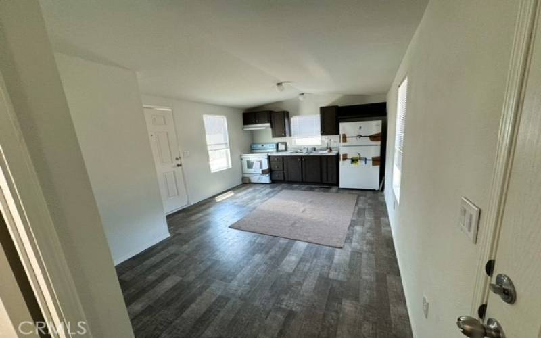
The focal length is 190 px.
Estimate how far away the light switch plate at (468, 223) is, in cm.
64.9
